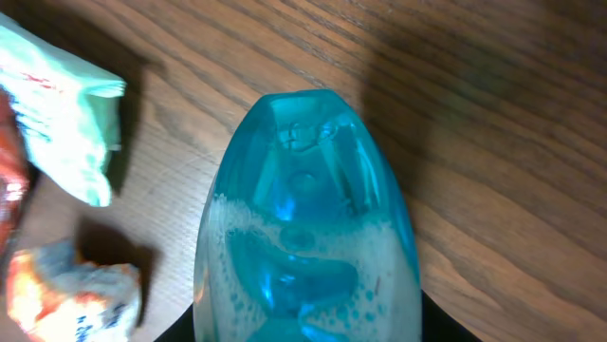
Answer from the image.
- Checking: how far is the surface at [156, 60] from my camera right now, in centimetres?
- About 16.5 cm from the camera.
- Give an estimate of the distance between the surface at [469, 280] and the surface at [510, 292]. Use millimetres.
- Just about 20 mm.
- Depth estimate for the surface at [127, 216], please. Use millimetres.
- Looks like 188 mm.
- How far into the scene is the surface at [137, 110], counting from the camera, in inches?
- 6.8 in, roughly.
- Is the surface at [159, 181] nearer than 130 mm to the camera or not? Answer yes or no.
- no
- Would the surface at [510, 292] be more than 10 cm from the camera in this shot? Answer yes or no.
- yes
